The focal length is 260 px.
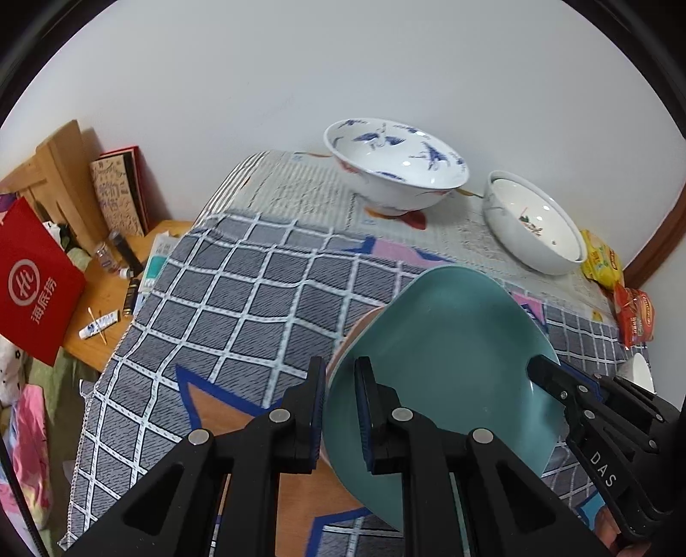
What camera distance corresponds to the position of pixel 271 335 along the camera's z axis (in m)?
0.197

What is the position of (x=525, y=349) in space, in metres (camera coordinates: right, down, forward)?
(0.126, 0.035, 0.144)

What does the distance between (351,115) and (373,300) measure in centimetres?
29.6

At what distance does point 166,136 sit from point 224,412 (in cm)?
50.7

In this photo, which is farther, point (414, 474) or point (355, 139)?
point (355, 139)

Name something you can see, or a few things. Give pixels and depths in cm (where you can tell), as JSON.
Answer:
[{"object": "low wooden stand", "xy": [107, 300]}, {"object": "red bag", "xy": [34, 283]}, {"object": "teal plate", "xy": [442, 364], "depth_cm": 15.0}, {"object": "blue-patterned bowl", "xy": [395, 167], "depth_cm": 34.8}, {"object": "pink plate", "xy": [360, 326]}]

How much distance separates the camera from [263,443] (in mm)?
64

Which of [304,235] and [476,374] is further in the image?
[304,235]

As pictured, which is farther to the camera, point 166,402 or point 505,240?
point 505,240

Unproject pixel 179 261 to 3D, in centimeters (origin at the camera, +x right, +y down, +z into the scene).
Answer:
(-16.4, -3.8, 23.6)

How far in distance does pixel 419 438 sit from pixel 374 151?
37.7cm

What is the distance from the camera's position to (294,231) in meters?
0.276

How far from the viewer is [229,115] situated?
33.6 cm

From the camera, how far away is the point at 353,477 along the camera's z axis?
0.099m

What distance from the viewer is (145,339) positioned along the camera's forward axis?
0.182m

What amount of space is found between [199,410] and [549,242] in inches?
20.19

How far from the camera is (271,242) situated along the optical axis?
0.865 feet

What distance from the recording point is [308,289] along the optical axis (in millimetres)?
222
